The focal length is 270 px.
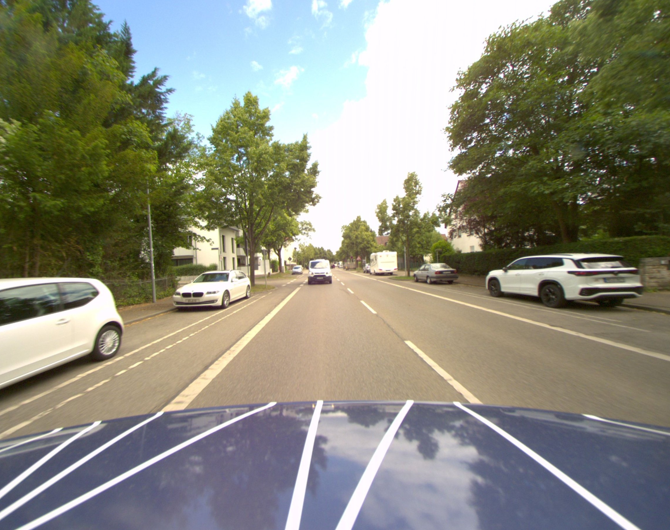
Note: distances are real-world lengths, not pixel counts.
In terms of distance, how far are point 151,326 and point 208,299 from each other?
73.8 inches

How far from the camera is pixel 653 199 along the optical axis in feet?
39.1

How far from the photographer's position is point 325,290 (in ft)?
55.4

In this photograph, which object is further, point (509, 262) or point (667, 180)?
point (509, 262)

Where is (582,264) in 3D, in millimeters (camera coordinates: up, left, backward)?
(13, -6883, -7847)

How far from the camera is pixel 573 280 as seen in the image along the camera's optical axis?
25.7ft

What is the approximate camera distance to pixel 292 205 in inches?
681

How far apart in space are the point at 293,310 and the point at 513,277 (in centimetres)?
822

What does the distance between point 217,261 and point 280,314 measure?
26576mm

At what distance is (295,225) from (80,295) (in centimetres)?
3022

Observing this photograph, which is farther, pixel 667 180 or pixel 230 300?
pixel 667 180

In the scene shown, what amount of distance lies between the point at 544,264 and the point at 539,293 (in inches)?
93.4

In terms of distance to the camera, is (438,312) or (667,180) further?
(667,180)

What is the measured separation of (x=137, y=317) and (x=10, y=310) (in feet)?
15.6

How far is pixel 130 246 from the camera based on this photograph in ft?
41.1

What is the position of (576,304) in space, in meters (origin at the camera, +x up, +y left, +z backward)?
(-1.12, -6.68, -7.80)

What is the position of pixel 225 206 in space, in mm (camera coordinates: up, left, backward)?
(3509, 6662, -15761)

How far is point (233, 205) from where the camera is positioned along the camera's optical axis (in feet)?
53.7

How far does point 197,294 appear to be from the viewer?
30.0ft

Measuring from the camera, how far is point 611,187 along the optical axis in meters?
11.2

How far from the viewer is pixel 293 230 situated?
32.0 m

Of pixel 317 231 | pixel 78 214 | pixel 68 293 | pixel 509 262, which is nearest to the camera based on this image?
pixel 68 293

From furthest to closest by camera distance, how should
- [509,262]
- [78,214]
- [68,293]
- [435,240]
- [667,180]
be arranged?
[435,240] → [509,262] → [667,180] → [78,214] → [68,293]
